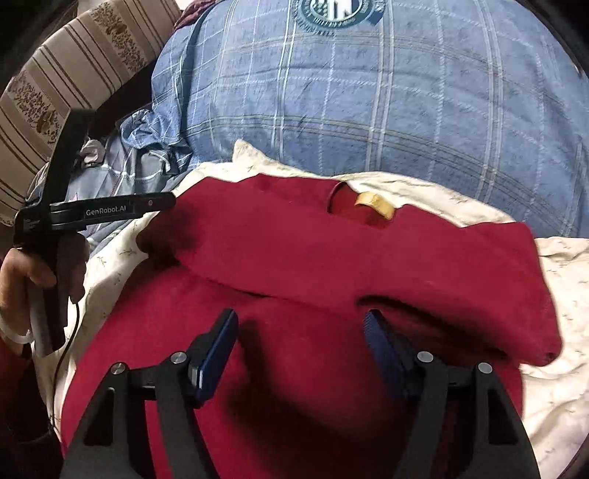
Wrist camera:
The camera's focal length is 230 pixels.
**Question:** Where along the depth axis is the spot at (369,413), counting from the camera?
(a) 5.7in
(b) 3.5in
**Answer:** (b) 3.5in

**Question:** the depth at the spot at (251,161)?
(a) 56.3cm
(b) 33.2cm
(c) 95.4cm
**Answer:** (b) 33.2cm

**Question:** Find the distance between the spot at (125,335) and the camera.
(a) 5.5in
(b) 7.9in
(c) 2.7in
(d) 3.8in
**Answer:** (a) 5.5in

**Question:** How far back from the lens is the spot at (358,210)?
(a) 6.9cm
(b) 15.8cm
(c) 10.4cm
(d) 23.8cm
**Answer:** (d) 23.8cm

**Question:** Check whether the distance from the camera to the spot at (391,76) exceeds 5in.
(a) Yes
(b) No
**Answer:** (a) Yes

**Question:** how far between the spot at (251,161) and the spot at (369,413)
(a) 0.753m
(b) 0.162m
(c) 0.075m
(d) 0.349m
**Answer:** (d) 0.349m

